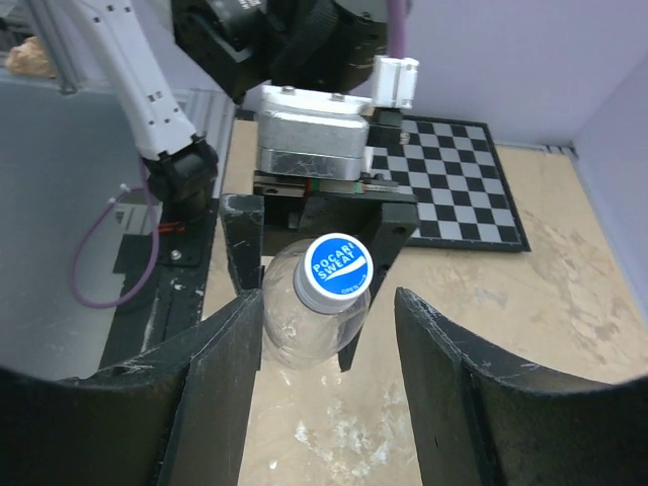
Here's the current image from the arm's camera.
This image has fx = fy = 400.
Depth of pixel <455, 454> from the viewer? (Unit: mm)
79 mm
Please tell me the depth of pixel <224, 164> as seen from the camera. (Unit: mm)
689 mm
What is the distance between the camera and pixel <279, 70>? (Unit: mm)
237 mm
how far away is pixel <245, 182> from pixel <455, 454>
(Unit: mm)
641 mm
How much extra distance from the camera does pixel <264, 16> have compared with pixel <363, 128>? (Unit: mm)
90 mm
